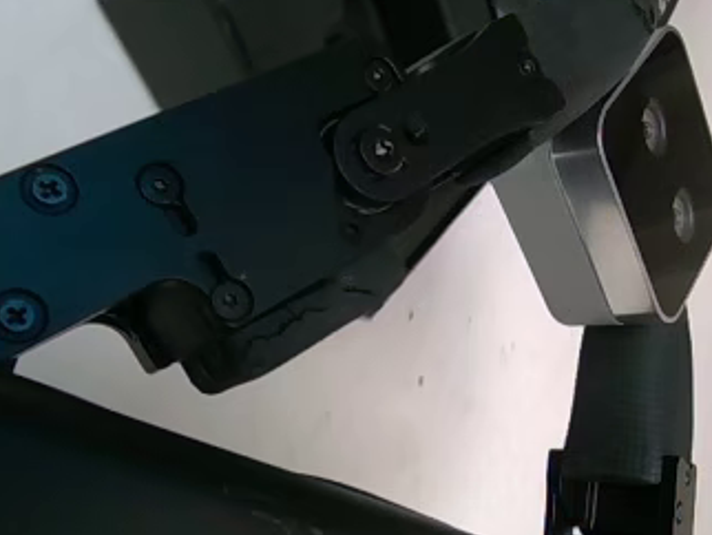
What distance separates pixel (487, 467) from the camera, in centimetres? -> 32.8 cm
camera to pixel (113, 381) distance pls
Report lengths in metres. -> 0.200 m
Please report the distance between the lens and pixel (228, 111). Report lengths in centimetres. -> 8.5 cm
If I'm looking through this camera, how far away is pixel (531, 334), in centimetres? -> 33.9 cm
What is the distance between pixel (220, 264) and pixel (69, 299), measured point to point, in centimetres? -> 1.4 cm
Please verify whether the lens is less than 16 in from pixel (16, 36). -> Yes
